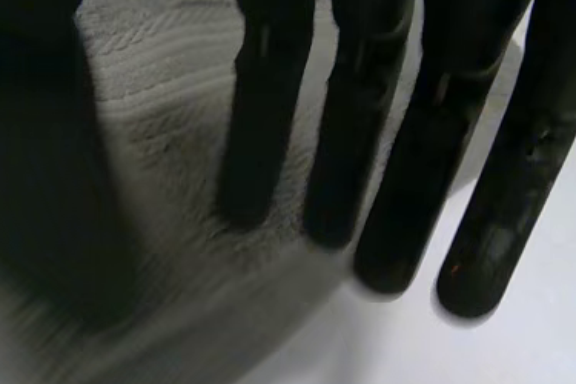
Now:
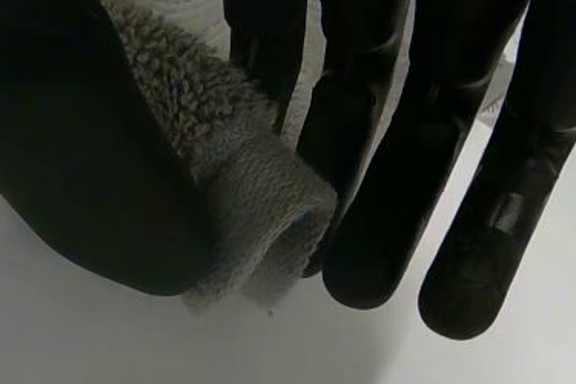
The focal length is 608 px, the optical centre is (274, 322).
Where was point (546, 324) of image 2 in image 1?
out of view
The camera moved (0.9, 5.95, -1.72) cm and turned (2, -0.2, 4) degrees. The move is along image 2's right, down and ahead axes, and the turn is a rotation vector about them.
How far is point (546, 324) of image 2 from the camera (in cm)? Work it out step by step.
Same point in image 1: out of view, so can't triangulate
Depth ≈ 23.5 cm
